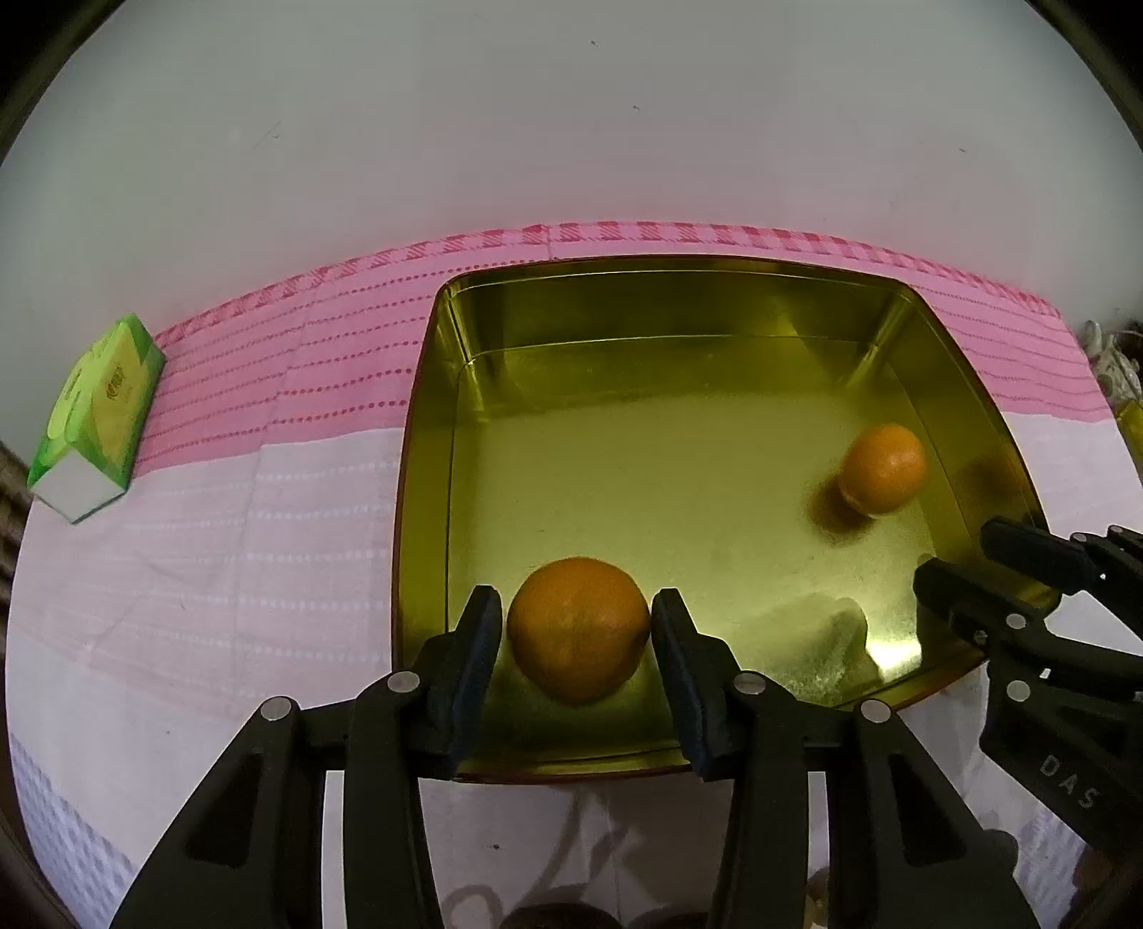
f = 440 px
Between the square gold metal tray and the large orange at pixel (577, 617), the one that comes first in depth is the large orange.
